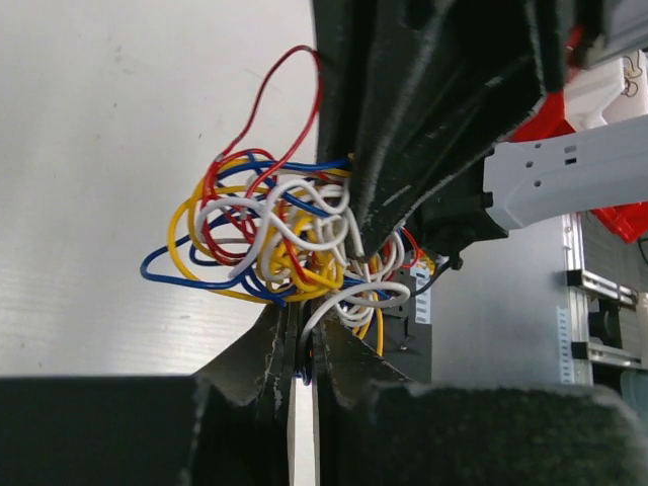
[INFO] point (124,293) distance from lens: 31.7 centimeters
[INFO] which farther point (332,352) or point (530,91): Point (530,91)
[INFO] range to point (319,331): 10.4 centimeters
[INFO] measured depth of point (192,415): 3.1 centimeters
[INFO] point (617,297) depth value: 87.2 centimeters
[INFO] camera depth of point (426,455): 3.0 centimeters
